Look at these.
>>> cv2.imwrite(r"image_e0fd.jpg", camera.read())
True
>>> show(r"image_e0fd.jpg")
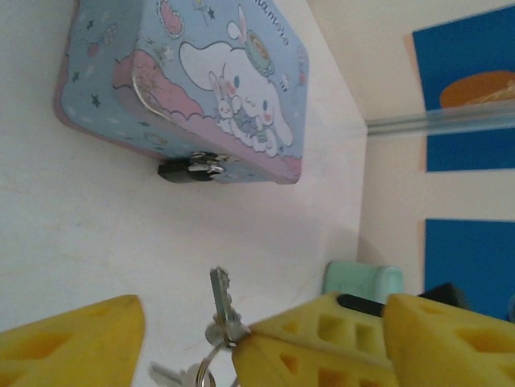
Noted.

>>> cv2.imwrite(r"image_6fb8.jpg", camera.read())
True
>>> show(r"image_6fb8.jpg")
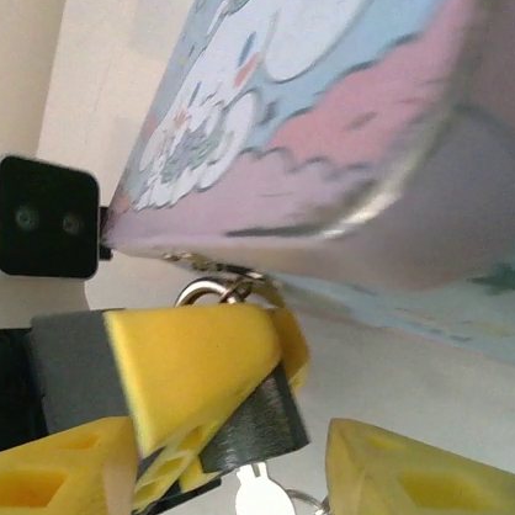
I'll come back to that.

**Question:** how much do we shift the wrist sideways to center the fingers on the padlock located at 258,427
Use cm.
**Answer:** It's 0.6cm right.

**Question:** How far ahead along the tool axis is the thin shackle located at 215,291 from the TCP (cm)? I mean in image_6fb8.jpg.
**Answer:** The thin shackle located at 215,291: 4.4cm.

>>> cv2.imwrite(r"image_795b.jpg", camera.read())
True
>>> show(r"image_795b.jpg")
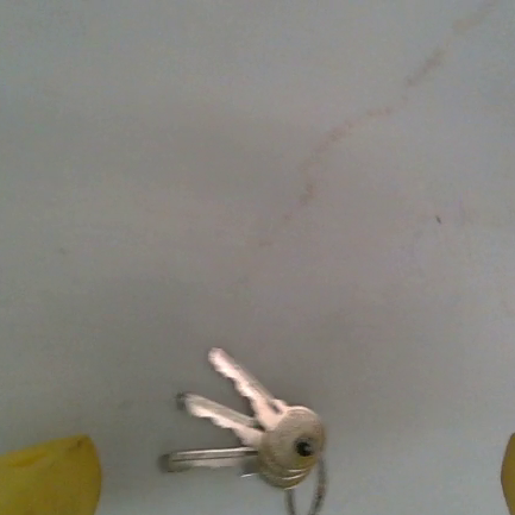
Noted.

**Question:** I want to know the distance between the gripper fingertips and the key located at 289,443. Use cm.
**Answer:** 3.2cm from the fingertips.

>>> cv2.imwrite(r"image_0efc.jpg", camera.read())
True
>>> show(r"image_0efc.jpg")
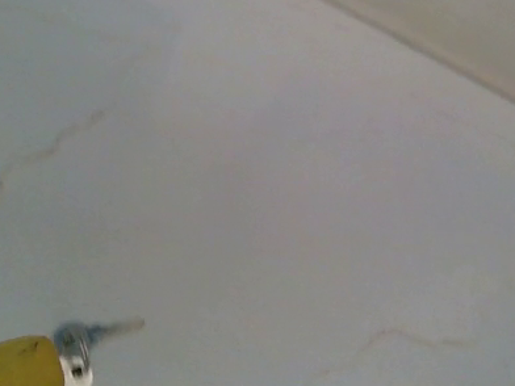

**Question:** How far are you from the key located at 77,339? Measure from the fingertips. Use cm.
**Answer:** 17.9cm in a straight line.

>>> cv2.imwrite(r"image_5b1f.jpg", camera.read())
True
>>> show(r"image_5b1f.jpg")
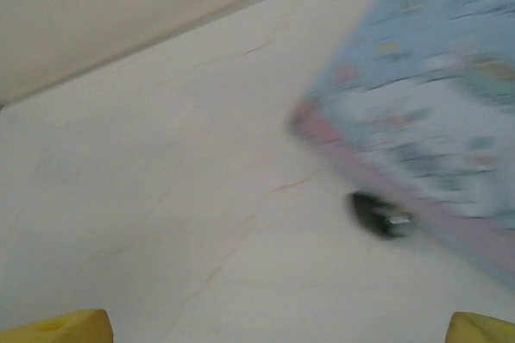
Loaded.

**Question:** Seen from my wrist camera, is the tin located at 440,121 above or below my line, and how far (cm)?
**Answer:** I'd say 3.3cm up.

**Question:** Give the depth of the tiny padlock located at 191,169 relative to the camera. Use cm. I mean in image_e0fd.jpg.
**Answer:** That's 22.4cm.

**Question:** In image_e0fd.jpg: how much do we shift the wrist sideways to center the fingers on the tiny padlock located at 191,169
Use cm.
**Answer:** Probably 5.0cm left.

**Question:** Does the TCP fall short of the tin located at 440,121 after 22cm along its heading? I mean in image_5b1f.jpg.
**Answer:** no

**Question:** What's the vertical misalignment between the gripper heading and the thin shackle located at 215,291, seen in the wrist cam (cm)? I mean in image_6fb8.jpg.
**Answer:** Moving 0.9cm up aligns it.

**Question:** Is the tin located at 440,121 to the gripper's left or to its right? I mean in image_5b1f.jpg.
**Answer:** Right, judging by the image.

